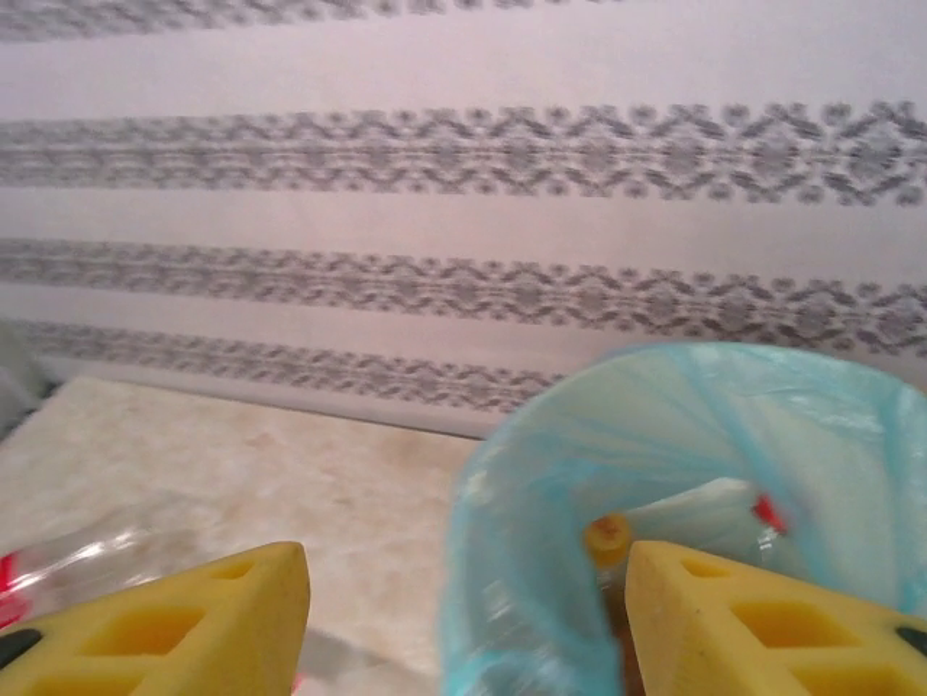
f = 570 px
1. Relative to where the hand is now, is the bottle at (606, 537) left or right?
right
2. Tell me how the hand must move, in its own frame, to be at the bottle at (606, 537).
right by 82 millimeters, then down by 165 millimeters, then forward by 180 millimeters
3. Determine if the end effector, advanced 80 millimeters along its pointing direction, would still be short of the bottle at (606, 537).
yes
